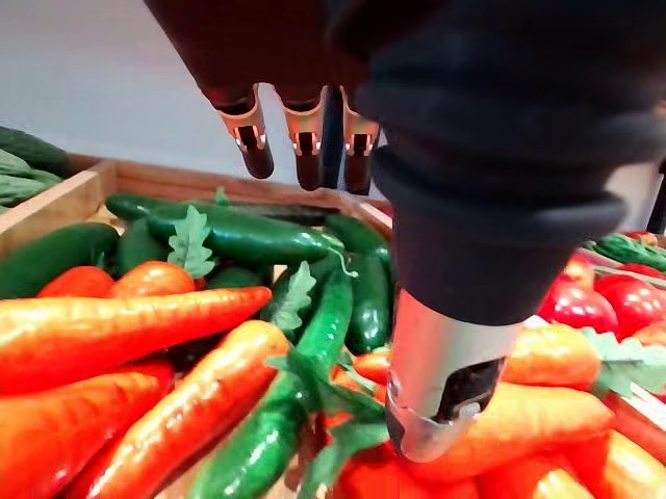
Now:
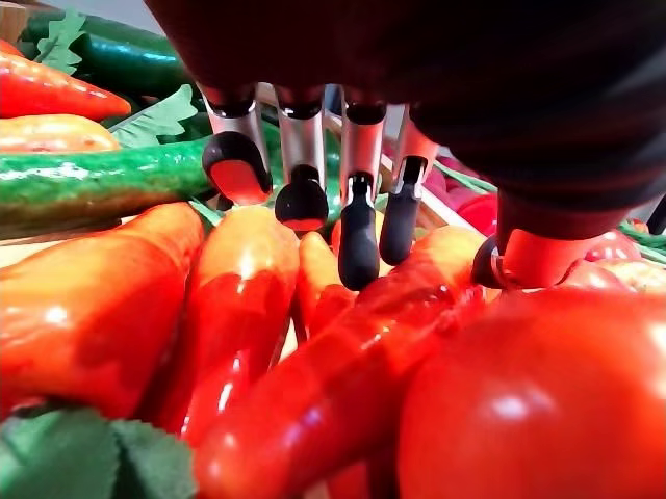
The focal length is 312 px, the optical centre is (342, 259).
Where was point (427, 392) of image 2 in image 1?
out of view
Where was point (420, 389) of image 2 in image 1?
out of view
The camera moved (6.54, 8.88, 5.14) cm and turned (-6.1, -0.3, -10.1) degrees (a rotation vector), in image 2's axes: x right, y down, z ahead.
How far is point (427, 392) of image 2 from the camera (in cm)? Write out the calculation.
Same point in image 1: out of view, so can't triangulate
Depth by eye ≈ 7.4 cm
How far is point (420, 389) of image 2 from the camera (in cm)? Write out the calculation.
Same point in image 1: out of view, so can't triangulate
Depth by eye ≈ 7.6 cm
